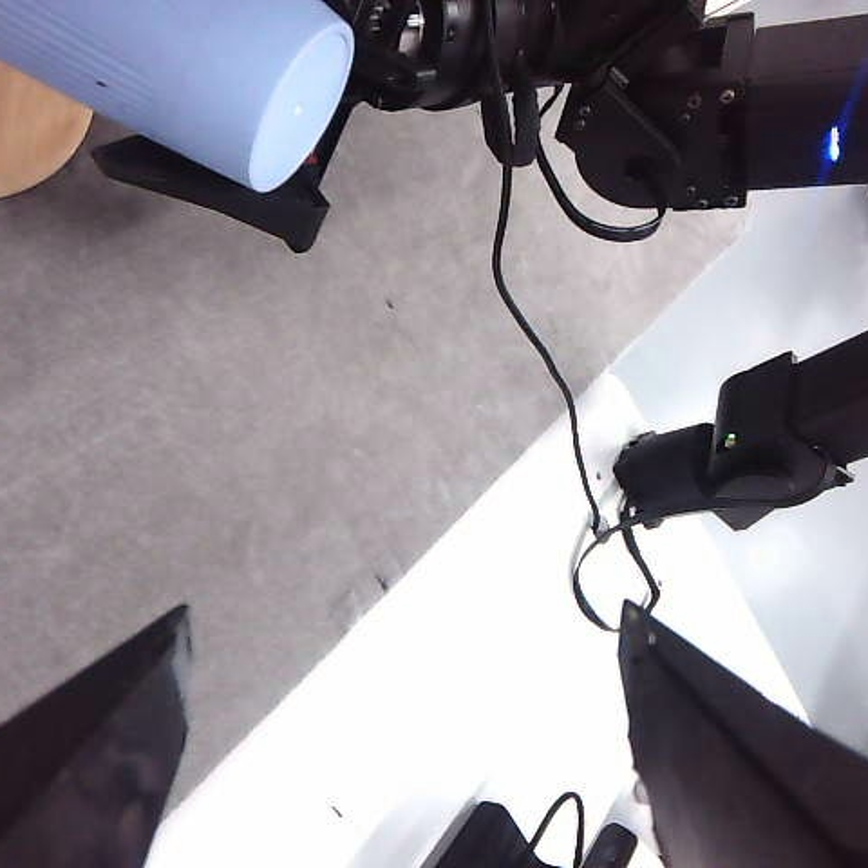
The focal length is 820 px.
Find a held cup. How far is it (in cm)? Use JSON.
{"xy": [150, 75], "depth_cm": 23.8}
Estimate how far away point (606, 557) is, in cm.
55.8
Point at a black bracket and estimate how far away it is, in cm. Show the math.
Location: (745, 454)
Opposite edges: (769, 361), (825, 490)
Size in the image = √((825 - 769)² + (490 - 361)²) = 141 px
Actual size ≈ 8.6 cm
Depth = focal length × actual size / size in the image = 820 × 8.6 / 141 = 50.0 cm
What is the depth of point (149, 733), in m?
0.103
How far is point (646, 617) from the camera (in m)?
0.122
